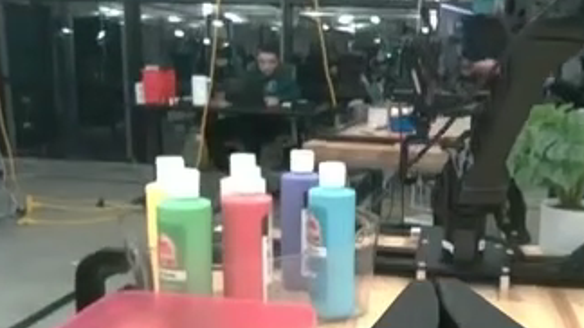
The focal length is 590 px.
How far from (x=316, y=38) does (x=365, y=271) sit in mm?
4102

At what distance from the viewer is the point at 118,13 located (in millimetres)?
4984

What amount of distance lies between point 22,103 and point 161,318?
519.8 centimetres

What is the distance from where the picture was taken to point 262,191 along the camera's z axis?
610 millimetres

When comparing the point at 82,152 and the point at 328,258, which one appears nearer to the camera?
the point at 328,258

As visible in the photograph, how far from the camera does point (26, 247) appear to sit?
12.707 feet

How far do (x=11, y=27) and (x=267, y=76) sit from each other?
7.384 ft

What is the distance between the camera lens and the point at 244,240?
0.584 metres

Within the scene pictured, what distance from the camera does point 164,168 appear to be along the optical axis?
0.616 m

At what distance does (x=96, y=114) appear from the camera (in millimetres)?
5117

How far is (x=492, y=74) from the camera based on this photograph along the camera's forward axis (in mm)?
561

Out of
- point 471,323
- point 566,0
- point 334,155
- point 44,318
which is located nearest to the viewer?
point 471,323

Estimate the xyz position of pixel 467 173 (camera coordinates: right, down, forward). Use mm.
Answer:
(208, 11, 669)

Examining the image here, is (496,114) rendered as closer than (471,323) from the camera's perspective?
No

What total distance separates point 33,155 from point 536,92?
209.42 inches

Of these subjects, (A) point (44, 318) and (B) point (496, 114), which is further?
(A) point (44, 318)

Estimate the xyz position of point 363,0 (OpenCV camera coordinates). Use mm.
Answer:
(550, -1219, 4458)

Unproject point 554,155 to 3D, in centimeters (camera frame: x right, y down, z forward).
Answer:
(35.8, -1.2, 75.8)

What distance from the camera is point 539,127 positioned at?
2.589 feet

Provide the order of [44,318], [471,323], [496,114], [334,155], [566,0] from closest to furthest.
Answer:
1. [471,323]
2. [566,0]
3. [496,114]
4. [334,155]
5. [44,318]

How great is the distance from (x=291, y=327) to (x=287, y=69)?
403.4cm

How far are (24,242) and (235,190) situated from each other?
3748 millimetres

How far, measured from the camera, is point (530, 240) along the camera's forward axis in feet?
2.702
